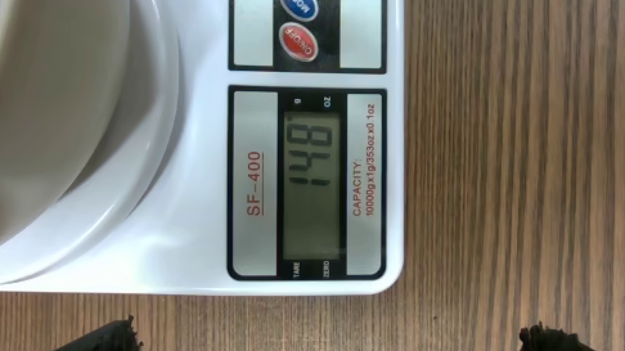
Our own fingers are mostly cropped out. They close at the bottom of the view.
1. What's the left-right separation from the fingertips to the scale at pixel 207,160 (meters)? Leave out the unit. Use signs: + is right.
-0.046
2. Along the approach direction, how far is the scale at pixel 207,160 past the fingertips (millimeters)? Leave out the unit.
65
